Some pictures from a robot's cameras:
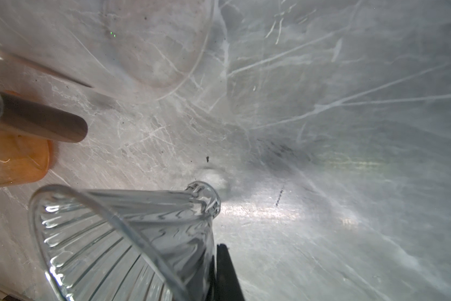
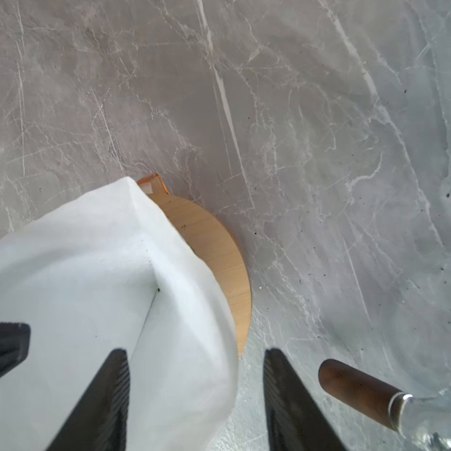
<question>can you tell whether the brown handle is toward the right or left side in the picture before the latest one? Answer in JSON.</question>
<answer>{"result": "left"}</answer>
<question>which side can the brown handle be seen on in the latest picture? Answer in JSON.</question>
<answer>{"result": "right"}</answer>
